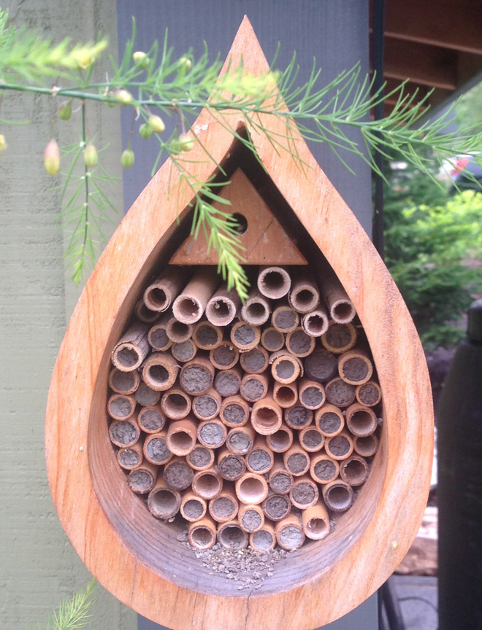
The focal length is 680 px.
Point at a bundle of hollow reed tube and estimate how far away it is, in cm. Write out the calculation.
Position in the image: (245, 406)
Edge pixels: (201, 268), (289, 548)
Size in the image = sqrt((289 - 201)**2 + (548 - 268)**2) = 294 px
Real size ~ 12.0 cm
Depth = focal length * real size / size in the image = 680 * 12.0 / 294 = 27.8 cm
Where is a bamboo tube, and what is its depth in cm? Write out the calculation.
Position in the image: (196, 295)
Edge pixels: (180, 321), (213, 267)
Size in the image = sqrt((213 - 180)**2 + (321 - 267)**2) = 63 px
Real size ~ 2.4 cm
Depth = focal length * real size / size in the image = 680 * 2.4 / 63 = 25.9 cm
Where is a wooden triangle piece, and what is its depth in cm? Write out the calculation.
Position in the image: (254, 237)
Edge pixels: (182, 243), (283, 230)
Size in the image = sqrt((283 - 182)**2 + (243 - 230)**2) = 102 px
Real size ~ 4.0 cm
Depth = focal length * real size / size in the image = 680 * 4.0 / 102 = 26.7 cm
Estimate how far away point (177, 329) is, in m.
0.271
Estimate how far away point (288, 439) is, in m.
0.285
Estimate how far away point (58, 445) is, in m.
0.251
